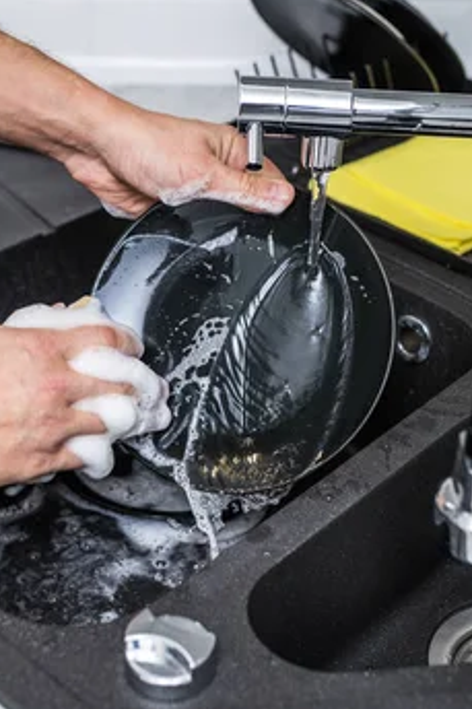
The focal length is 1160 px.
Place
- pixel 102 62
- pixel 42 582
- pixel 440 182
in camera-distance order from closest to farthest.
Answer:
pixel 42 582 < pixel 440 182 < pixel 102 62

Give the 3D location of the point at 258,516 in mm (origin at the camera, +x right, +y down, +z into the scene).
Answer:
(16, 113, 815)

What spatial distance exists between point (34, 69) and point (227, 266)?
196mm

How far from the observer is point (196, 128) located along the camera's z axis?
0.82 metres

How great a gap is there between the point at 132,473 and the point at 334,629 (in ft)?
0.69

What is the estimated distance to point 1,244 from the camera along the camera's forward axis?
0.90 meters

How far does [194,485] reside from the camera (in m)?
0.80

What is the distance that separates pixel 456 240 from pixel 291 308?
6.7 inches

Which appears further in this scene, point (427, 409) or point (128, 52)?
point (128, 52)

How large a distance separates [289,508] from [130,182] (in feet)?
0.98

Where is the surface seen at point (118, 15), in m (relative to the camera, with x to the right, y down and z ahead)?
(-0.12, -0.33, 1.13)

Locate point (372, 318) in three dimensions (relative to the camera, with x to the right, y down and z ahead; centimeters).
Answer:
(10, -3, 81)

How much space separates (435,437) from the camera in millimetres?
712

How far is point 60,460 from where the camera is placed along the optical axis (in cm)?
69

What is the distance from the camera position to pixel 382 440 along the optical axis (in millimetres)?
712

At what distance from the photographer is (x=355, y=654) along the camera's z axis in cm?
74

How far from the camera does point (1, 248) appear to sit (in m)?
0.90

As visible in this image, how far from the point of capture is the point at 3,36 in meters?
0.81

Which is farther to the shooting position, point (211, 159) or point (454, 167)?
point (454, 167)

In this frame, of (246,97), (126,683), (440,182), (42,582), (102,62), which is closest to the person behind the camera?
(126,683)

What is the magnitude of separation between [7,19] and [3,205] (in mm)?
267

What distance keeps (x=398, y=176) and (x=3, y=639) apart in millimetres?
573
